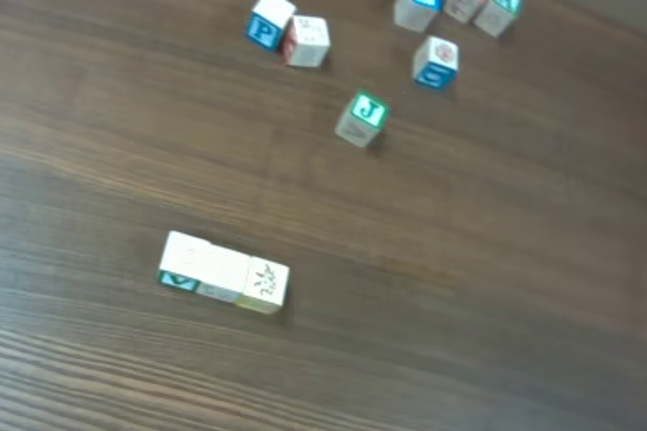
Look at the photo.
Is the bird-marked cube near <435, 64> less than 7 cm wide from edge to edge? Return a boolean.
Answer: True
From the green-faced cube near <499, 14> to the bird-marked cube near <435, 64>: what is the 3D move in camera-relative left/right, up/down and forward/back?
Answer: Left: 8.3 cm, down: 7.3 cm and back: 5.0 cm
